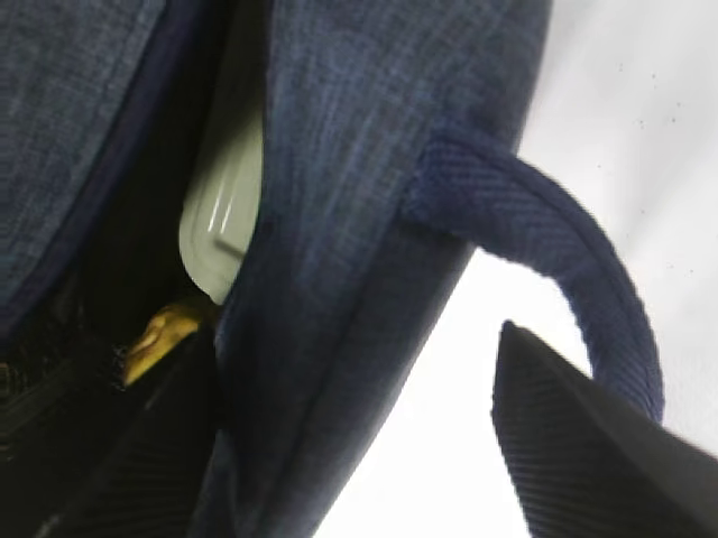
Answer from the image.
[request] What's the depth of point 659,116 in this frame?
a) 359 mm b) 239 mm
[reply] b
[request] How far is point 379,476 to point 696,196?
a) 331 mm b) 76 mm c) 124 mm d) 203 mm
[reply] d
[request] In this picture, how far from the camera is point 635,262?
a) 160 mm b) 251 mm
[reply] b
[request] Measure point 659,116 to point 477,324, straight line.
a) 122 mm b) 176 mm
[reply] a
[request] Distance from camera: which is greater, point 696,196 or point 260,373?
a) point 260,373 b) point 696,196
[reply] b
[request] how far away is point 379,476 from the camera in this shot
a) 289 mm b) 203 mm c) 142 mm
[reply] a
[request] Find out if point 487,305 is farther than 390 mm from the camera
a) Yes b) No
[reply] b
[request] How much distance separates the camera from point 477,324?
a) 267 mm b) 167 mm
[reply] a
